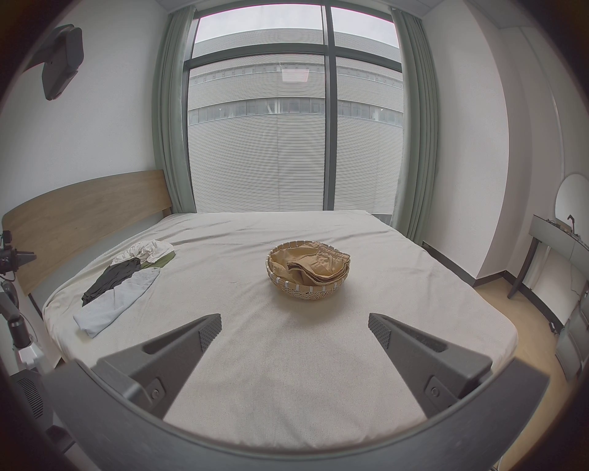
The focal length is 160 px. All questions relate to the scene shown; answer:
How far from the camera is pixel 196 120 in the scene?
1203 millimetres

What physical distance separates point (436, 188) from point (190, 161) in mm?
2475

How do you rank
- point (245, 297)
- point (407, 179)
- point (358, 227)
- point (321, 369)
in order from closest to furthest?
point (321, 369), point (245, 297), point (358, 227), point (407, 179)

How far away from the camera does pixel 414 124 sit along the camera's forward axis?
1063 millimetres

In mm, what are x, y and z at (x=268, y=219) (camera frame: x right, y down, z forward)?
(-191, -130, 1209)

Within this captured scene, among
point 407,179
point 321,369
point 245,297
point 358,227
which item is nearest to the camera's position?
point 321,369

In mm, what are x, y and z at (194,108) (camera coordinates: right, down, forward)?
(-988, -1271, 1154)

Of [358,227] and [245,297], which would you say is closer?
[245,297]

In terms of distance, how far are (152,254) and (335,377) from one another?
2.894 ft

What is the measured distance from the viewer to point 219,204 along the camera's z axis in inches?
59.18

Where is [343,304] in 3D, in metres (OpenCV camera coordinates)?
(0.145, 0.200, 0.430)

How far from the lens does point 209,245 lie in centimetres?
78.6

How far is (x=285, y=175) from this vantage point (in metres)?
1.46

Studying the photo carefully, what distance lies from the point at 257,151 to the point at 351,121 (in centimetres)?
90.5

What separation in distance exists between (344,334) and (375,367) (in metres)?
0.11

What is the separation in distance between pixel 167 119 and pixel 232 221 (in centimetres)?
121.3

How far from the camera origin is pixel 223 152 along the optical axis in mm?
1346

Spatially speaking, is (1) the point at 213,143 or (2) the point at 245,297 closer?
(2) the point at 245,297

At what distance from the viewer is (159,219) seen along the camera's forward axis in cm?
126.9

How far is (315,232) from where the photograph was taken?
0.94 m

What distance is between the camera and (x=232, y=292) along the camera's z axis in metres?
0.48

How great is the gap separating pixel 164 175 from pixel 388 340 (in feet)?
6.23

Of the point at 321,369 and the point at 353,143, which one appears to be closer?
the point at 321,369
